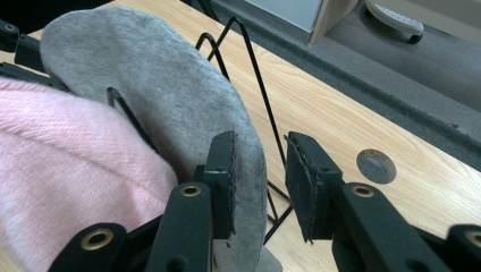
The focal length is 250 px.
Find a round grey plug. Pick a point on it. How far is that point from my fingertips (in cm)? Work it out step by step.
Where the fingertips would meet: pixel (259, 150), depth ≈ 11.2 cm
Round grey plug: pixel (376, 166), depth ≈ 31.2 cm
Ahead = object depth − fingertip depth = 31.2 − 11.2 = 20.0 cm
Right of the fingertips ≈ 16.4 cm
Down from the fingertips ≈ 3.2 cm
Total distance = √(ahead² + right² + down²) = √(20.0² + 16.4² + 3.2²) = 26.1 cm
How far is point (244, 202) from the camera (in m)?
0.122
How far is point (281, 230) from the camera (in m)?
0.259
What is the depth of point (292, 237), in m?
0.256
